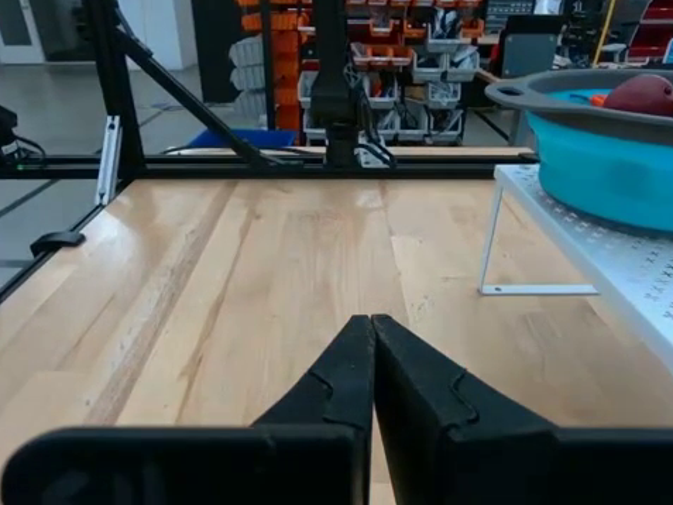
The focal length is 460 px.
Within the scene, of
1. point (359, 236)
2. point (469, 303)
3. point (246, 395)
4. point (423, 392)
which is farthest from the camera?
point (359, 236)

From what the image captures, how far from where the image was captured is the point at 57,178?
791 millimetres

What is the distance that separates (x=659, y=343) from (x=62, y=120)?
421.3 cm

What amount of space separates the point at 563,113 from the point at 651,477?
11.20 inches

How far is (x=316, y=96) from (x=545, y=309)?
0.46m

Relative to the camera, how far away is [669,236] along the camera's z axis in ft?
0.98

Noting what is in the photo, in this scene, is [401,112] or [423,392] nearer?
[423,392]

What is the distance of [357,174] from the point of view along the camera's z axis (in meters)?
0.78

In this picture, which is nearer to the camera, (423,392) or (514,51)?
(423,392)

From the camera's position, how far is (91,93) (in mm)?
4409

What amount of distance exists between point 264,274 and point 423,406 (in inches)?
18.23

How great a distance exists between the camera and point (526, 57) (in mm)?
2121

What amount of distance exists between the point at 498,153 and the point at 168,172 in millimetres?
606

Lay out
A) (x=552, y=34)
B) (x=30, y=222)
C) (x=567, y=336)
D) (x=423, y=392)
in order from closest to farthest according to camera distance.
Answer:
(x=423, y=392)
(x=567, y=336)
(x=552, y=34)
(x=30, y=222)

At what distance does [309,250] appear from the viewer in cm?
56.8

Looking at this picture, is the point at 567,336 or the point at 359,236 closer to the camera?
the point at 567,336

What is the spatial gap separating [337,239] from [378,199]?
0.15 metres

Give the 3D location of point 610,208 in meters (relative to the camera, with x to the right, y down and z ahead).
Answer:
(0.175, -0.028, 0.295)

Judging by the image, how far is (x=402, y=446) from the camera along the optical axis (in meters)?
0.08

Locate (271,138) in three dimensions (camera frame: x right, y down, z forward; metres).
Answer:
(-0.353, -0.613, 2.463)

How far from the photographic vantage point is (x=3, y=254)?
7.132 ft

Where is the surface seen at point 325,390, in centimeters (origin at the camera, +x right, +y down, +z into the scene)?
(-0.2, 2.1, 6.8)

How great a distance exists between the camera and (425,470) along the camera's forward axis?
6.6 cm
